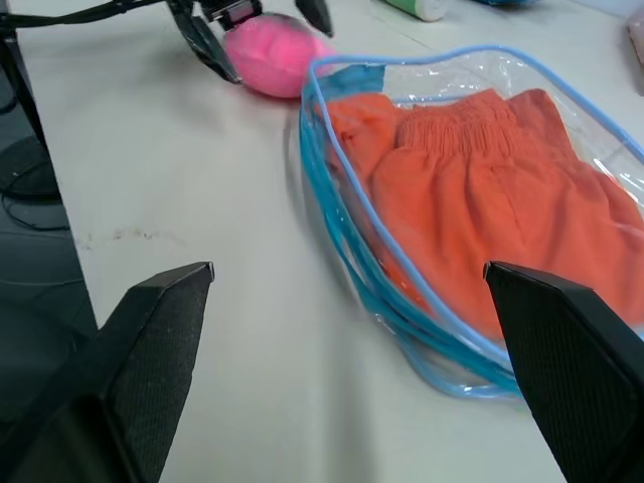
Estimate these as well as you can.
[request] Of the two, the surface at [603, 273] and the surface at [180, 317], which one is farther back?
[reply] surface at [603, 273]
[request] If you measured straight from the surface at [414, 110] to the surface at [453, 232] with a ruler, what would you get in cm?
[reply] 12.5
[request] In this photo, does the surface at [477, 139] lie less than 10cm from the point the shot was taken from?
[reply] no
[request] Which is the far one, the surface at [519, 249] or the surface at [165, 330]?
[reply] surface at [519, 249]
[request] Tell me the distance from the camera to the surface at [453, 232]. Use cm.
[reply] 21.1
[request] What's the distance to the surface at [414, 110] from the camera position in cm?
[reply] 29.5
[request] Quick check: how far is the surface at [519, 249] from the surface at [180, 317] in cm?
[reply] 18.4
